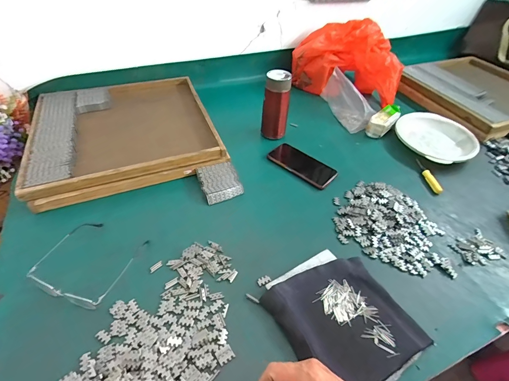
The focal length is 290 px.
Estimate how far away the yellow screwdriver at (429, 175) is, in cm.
68.6
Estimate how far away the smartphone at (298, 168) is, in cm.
69.5
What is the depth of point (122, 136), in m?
0.697
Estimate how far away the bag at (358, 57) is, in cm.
93.0
